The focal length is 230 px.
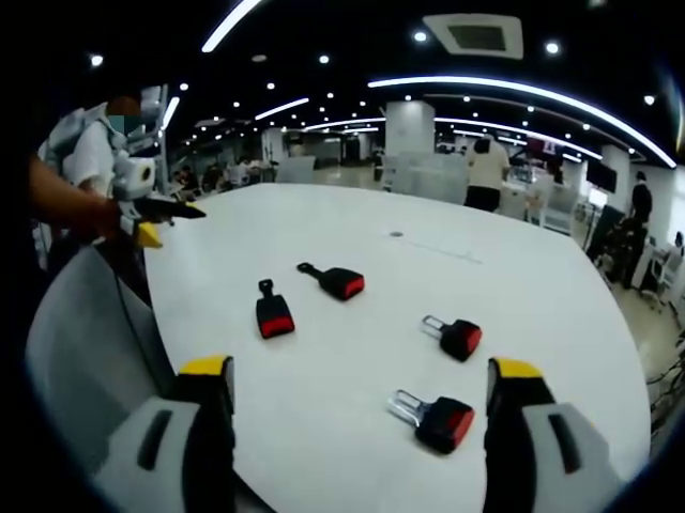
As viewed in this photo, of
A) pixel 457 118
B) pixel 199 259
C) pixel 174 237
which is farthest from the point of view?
pixel 457 118

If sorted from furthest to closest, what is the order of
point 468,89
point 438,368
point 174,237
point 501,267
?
point 468,89 > point 174,237 > point 501,267 > point 438,368

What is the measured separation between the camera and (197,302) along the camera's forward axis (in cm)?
34.8

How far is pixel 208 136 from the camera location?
190.82 inches

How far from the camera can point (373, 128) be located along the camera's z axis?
18.314ft

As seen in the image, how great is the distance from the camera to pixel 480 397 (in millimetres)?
191

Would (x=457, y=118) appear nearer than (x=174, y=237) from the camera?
No

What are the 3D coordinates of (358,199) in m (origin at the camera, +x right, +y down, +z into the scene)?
(0.032, -0.301, 1.061)

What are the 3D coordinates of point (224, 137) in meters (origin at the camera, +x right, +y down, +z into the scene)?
(-3.783, -3.704, 5.181)

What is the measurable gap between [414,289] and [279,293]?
24.0 cm

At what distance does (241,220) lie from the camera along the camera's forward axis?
81.8cm

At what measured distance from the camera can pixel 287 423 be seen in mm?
179

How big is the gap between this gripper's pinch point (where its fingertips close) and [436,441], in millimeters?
124

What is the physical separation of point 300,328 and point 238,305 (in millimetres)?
131

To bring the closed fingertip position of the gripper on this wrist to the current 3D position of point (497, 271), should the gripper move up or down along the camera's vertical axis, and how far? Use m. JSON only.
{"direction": "up", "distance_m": 0.038}

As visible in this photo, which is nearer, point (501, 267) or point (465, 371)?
point (465, 371)

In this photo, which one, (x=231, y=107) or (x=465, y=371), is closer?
(x=465, y=371)

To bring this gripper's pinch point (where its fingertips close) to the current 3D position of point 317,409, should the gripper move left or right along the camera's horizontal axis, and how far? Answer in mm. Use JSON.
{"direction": "left", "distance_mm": 40}

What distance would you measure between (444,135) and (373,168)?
2434mm

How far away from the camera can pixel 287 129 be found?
5896 mm

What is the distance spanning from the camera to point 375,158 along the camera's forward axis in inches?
219.97

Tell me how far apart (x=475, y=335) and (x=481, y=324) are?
6.4cm

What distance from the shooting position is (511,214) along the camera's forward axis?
2.361 m

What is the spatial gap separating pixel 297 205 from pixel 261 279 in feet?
2.053

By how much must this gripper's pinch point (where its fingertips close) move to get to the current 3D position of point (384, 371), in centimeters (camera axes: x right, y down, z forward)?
(3.5, 6.8, 11.6)

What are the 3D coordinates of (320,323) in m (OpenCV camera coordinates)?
(-0.045, 0.090, 0.318)

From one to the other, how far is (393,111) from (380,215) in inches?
224.63
